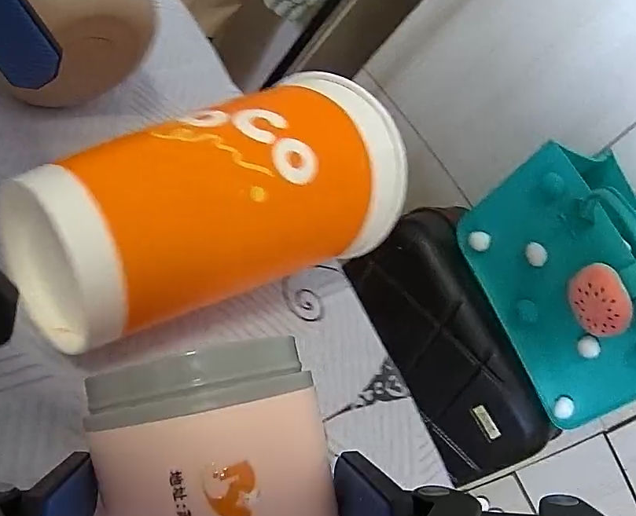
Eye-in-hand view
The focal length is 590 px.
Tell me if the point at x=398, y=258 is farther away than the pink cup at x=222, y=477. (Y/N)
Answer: Y.
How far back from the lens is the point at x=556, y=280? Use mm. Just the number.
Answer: 637
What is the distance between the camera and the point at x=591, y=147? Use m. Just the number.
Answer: 0.756
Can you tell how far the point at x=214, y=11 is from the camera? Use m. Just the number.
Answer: 1.027
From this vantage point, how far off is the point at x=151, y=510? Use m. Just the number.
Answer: 0.109
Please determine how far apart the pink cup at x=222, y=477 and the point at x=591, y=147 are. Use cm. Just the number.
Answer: 79.1
